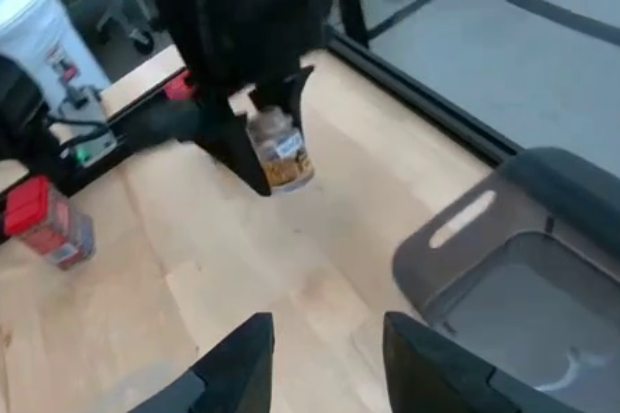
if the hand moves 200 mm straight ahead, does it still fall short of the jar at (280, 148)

Yes

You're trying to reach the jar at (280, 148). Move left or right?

Left, I think.

